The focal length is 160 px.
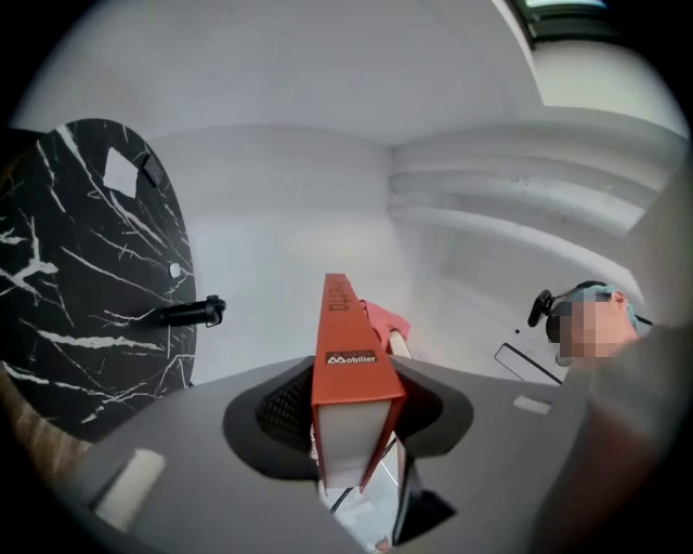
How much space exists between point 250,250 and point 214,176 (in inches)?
18.88

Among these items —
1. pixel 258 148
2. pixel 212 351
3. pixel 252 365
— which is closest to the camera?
pixel 258 148

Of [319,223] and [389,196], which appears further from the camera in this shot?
[389,196]

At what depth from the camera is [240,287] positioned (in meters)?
0.95

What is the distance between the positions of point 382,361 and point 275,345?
1391mm

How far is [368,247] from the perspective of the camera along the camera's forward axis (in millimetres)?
1306

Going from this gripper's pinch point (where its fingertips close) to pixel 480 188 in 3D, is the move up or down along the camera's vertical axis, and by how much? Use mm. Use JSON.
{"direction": "up", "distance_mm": 500}

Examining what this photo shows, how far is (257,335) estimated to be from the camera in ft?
3.69

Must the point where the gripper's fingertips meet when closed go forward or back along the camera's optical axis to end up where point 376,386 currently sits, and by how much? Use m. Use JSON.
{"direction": "back", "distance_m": 0.035}

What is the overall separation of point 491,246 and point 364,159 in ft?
5.69

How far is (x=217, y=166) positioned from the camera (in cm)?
65.6

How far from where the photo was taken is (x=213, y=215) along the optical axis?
2.443 feet

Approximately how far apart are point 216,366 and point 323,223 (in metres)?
1.42

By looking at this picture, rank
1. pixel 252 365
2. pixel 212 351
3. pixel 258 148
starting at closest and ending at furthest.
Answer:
pixel 258 148 < pixel 212 351 < pixel 252 365

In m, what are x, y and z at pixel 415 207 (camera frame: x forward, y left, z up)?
(1.021, -0.477, 0.486)

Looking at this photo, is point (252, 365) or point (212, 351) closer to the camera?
point (212, 351)

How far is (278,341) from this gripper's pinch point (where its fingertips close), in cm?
133.9

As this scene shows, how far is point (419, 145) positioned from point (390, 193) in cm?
42.3

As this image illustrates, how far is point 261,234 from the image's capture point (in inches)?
35.86

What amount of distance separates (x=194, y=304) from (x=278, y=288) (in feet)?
2.15

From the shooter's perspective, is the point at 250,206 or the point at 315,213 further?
the point at 315,213

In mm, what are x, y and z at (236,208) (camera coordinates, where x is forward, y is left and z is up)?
(793, 624, 399)

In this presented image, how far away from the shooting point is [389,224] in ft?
4.32

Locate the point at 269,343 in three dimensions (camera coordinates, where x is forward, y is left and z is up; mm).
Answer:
(1199, 619, -532)

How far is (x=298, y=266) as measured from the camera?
109.5 centimetres

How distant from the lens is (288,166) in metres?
0.84

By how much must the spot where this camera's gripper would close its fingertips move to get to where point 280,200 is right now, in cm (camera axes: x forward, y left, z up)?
(78.4, 39.8, 51.9)
